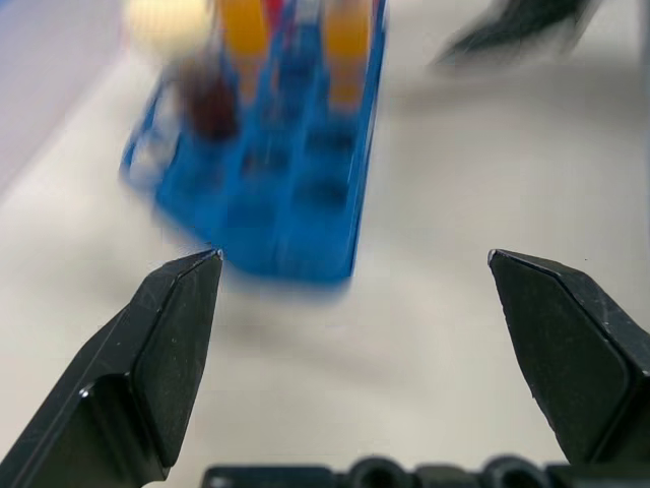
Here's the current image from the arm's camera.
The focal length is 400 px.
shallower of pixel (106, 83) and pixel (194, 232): Pixel (194, 232)
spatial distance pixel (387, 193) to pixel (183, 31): 0.140 m
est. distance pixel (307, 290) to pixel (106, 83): 0.243 m
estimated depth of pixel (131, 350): 0.061 m
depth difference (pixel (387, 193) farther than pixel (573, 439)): 0.171 m
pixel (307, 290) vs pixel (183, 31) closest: Pixel (183, 31)
